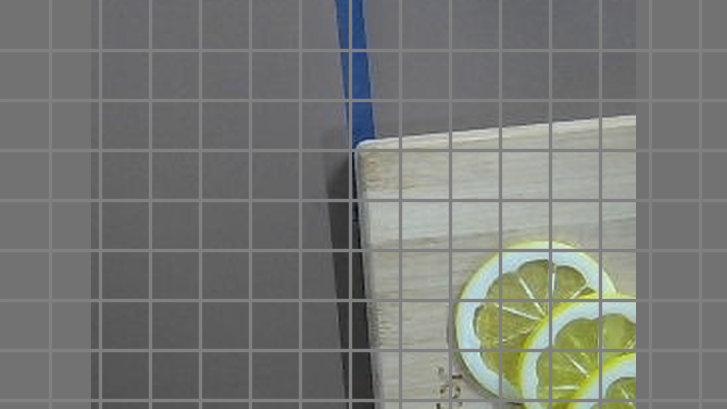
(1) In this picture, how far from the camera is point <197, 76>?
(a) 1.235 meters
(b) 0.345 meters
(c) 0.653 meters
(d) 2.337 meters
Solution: (b) 0.345 meters
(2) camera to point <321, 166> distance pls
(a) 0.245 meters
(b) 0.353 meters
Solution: (b) 0.353 meters
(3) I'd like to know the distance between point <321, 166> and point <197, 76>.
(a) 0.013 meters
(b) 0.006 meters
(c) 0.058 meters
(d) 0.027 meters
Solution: (c) 0.058 meters
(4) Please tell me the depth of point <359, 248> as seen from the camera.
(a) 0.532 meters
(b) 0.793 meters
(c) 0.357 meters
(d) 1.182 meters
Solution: (c) 0.357 meters
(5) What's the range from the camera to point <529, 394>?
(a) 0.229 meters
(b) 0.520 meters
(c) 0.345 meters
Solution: (c) 0.345 meters
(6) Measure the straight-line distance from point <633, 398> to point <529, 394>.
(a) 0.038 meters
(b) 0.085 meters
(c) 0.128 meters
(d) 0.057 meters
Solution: (a) 0.038 meters
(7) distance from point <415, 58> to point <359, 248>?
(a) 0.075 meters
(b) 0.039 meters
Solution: (a) 0.075 meters
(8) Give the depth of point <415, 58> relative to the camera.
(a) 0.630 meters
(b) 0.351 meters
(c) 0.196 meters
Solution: (b) 0.351 meters
